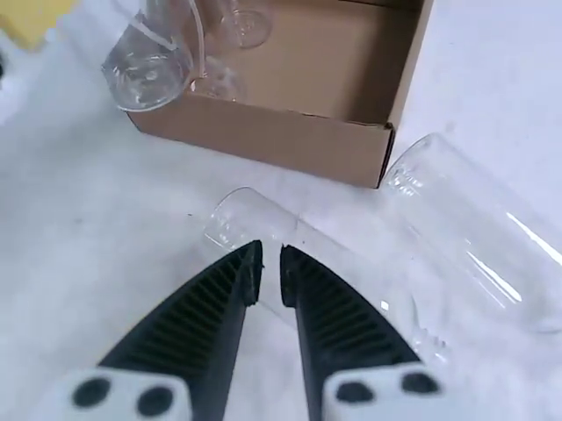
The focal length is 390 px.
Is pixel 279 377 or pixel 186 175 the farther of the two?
pixel 186 175

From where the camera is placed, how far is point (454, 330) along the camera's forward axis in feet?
0.611

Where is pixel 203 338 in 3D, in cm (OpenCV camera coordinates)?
(-2.1, 3.1, 9.7)

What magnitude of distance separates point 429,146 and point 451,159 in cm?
1.5

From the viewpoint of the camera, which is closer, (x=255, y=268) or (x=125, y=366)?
(x=125, y=366)

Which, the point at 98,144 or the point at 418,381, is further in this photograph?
the point at 98,144

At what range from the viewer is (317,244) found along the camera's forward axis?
213mm

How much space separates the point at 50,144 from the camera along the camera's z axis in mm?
258

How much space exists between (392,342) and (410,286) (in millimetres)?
112

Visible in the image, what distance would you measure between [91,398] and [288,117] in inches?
5.74

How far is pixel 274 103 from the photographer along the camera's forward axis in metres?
0.261

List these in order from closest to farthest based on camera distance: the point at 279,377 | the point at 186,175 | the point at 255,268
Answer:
the point at 255,268, the point at 279,377, the point at 186,175

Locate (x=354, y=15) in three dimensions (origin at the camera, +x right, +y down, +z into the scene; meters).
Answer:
(0.048, -0.142, 0.288)

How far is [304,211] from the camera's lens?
0.223 metres

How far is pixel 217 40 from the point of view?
0.286 m

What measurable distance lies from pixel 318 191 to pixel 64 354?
15.4 cm

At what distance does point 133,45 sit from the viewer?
0.218 meters

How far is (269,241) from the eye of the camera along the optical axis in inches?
8.45

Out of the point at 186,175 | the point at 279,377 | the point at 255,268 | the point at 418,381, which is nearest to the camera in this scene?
the point at 418,381

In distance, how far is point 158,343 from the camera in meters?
0.094

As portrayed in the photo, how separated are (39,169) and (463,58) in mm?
290

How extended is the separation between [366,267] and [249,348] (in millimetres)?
71

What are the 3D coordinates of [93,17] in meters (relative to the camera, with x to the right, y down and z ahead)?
(-0.159, -0.158, 0.324)
